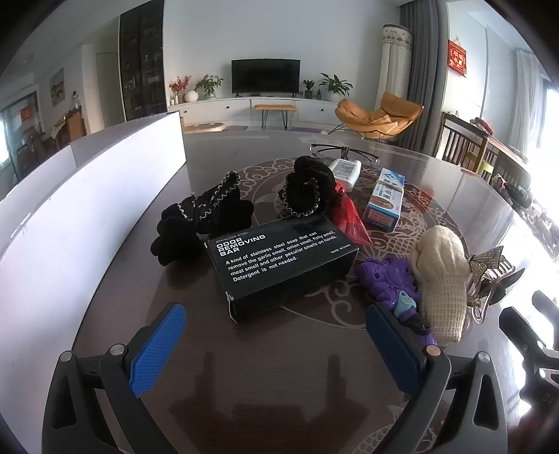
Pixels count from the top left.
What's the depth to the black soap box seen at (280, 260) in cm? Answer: 14.4 centimetres
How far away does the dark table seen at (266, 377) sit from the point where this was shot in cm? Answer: 11.8 centimetres
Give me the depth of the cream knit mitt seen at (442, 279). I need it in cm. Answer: 13.2 centimetres
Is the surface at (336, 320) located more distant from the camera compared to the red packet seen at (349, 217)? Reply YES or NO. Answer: NO
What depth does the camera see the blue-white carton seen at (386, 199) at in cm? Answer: 23.6 centimetres
